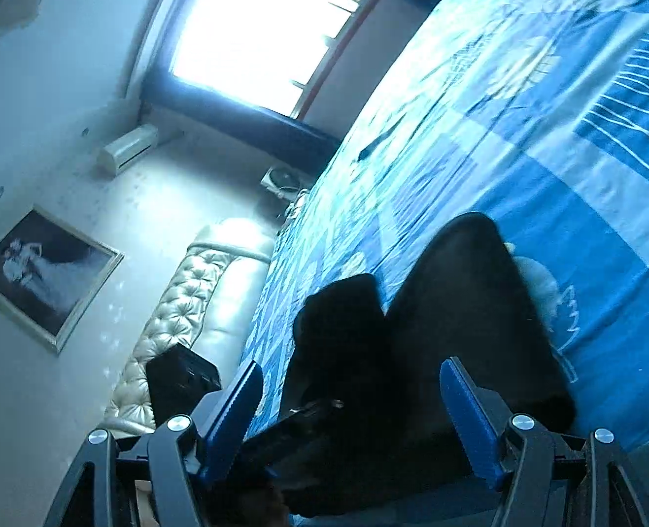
Could you estimate how far pixel (190, 80) is from the camera? (Unit: meters)

3.10 meters

Relative to the camera, is pixel (567, 210) farther off than pixel (532, 149)? (yes/no)

no

Out of pixel (227, 161) and pixel (479, 260), which is closer in?

pixel (479, 260)

Pixel (153, 156) — depth? (Unit: meters)

2.98 meters

What distance is pixel (270, 42) from the camera at? (Unit: meters)

2.80 meters

